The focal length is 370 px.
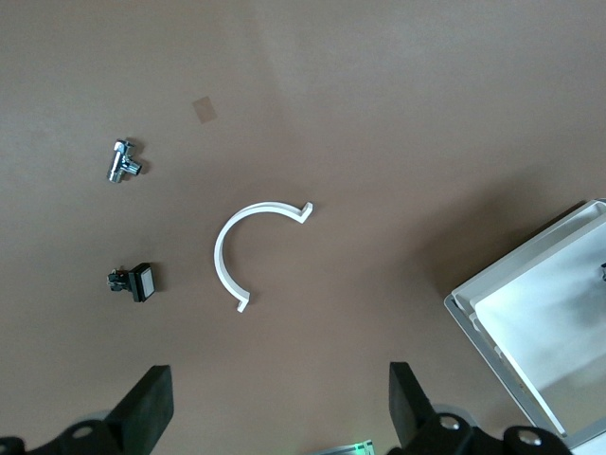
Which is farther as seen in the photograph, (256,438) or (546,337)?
(256,438)

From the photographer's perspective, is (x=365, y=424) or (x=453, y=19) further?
(x=365, y=424)

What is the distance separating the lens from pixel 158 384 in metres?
0.14

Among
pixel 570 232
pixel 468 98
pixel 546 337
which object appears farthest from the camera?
pixel 570 232

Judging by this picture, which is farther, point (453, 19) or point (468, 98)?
point (468, 98)

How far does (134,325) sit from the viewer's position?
0.58 metres

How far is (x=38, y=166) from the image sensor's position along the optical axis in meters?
0.50

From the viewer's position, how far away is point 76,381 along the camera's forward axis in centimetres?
61.6

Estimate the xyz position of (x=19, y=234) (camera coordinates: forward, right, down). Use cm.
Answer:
(52.8, -41.6, 0.4)

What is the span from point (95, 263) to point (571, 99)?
720 millimetres

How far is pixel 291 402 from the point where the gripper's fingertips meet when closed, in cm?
54.2

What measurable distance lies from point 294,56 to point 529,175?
37.5 cm

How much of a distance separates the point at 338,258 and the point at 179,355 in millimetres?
312

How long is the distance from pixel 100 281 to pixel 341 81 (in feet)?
1.50

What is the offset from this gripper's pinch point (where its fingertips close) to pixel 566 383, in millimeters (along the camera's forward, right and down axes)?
(228, 291, 101)

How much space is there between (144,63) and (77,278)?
0.33 metres

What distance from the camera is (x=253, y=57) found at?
464 mm

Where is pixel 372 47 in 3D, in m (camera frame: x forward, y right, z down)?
(0.467, 0.085, -0.235)

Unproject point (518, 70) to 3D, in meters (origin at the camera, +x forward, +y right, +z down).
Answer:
(0.482, 0.282, -0.214)

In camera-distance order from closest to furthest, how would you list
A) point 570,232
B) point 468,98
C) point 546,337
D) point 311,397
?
point 546,337 < point 468,98 < point 570,232 < point 311,397

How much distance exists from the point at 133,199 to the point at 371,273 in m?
0.37

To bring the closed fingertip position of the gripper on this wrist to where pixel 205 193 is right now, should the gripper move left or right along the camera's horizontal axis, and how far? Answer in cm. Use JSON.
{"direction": "left", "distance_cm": 13.1}

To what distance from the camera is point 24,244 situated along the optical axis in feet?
1.75

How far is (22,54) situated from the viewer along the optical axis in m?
0.45

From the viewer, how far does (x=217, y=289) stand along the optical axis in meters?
0.57

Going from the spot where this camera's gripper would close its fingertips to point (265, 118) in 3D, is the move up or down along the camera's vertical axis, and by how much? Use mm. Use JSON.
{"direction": "up", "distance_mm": 214}

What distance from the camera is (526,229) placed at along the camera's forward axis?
558 millimetres
